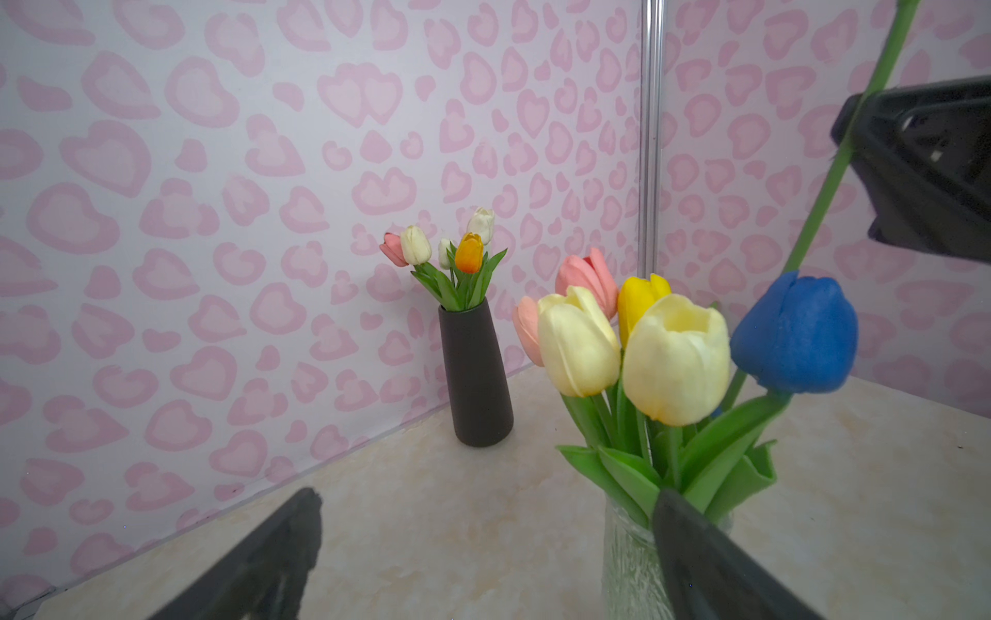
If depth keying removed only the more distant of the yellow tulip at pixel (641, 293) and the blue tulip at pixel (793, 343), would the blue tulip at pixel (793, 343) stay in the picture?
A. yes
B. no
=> A. yes
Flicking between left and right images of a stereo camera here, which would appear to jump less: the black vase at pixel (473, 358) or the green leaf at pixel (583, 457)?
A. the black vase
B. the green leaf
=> A. the black vase
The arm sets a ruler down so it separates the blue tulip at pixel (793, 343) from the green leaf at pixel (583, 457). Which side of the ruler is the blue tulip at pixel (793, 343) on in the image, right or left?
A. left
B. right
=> B. right
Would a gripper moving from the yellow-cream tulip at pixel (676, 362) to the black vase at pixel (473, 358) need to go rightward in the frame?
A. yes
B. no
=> B. no
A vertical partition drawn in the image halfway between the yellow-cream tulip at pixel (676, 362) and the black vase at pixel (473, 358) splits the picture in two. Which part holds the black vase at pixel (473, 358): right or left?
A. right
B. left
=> B. left
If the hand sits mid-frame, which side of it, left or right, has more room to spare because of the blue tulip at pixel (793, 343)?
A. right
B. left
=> B. left
